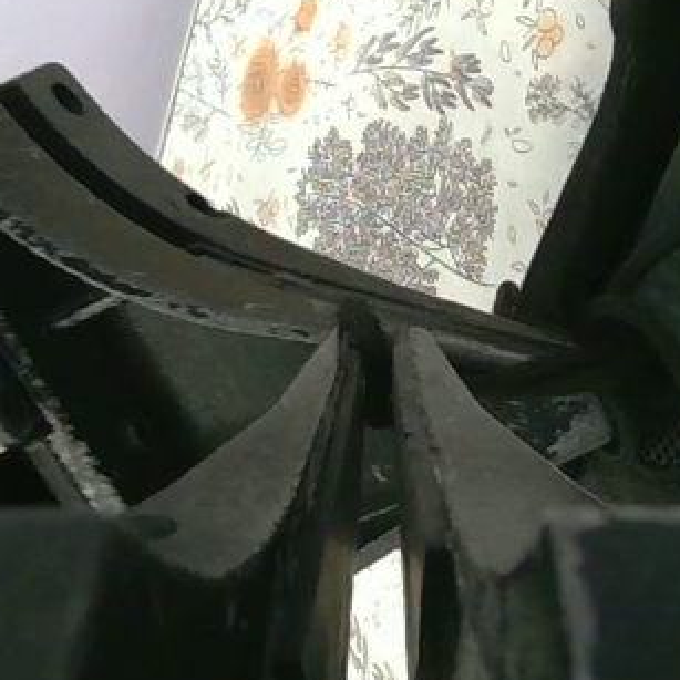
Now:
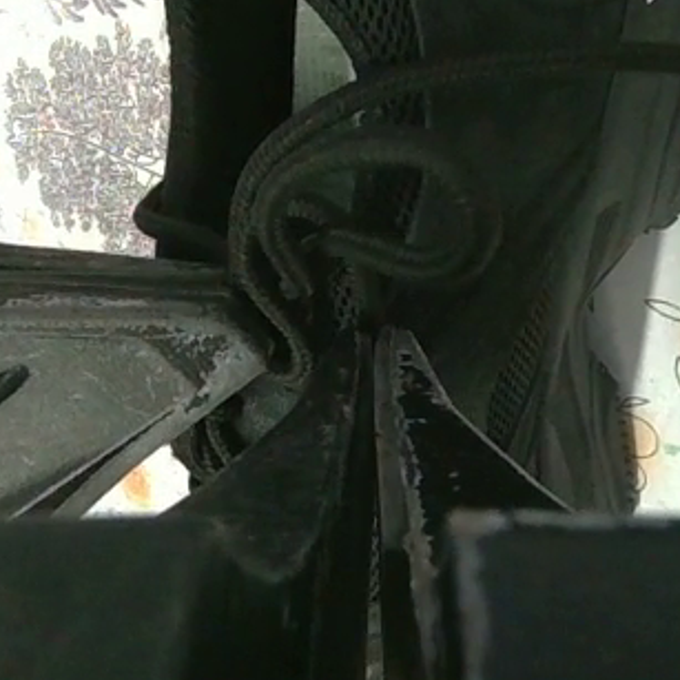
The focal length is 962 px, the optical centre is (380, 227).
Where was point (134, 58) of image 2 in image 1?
[448, 153]
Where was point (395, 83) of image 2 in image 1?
out of view
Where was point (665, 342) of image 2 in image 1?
out of view
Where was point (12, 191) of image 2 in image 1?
hidden
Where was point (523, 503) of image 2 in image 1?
on the gripper
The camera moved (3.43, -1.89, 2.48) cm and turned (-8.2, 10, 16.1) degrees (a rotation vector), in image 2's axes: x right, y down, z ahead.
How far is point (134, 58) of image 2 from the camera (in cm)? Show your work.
Same point in image 1: (448, 153)
Lens distortion: small
Corrected for the turn = (448, 153) rotated by (8.2, -10, -16.1) degrees = (238, 20)
Shift in x = 238 − 134 = 104 px
Pixels from centre = 238 − 380 = -142 px
Depth = (focal length × move right − pixels from centre × move ahead) / shift = (962 × 3.43 − (-142) × 2.48) / 104 = (3299.66 − (-352.16)) / 104 = 3651.82 / 104 = 35.1 cm
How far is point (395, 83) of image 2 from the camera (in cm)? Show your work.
Same point in image 1: out of view, so can't triangulate
Depth ≈ 13.0 cm
